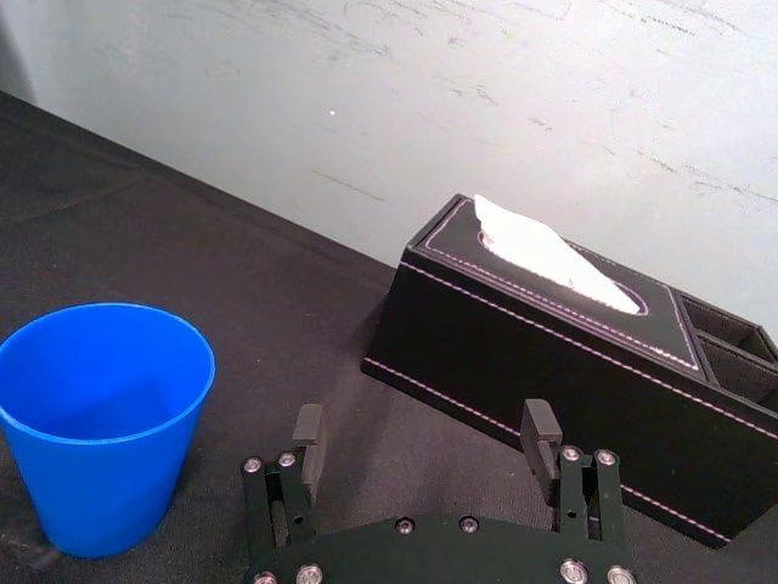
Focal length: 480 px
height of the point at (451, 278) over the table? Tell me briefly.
It's 89 mm up.
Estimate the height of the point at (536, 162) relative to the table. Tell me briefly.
Its height is 84 mm.
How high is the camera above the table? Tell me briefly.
It's 207 mm up.
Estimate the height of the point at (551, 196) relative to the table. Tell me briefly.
It's 54 mm up.
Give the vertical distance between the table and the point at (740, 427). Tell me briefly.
Its height is 82 mm.
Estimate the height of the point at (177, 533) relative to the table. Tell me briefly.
Its height is 0 mm.
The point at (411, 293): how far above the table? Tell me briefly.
Its height is 70 mm.
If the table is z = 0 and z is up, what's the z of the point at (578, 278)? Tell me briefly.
It's 100 mm up.
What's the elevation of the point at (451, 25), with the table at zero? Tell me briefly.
Its height is 191 mm.
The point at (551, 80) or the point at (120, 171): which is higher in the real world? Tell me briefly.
The point at (551, 80) is higher.
